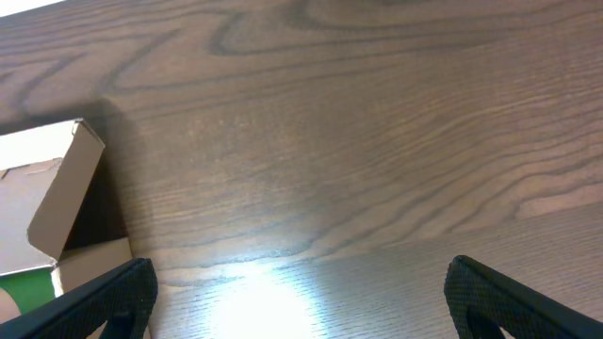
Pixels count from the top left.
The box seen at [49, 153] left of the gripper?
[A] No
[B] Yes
B

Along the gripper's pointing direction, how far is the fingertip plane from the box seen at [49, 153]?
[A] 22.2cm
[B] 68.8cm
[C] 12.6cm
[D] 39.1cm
A

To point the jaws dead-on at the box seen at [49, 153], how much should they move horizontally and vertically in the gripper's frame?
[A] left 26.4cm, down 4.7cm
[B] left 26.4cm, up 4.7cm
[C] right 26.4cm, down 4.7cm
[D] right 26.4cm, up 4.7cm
A

